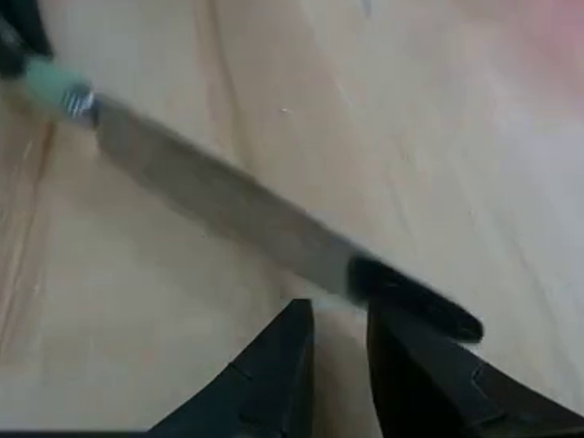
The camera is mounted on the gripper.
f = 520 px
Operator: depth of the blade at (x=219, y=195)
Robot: Looks like 5 in.
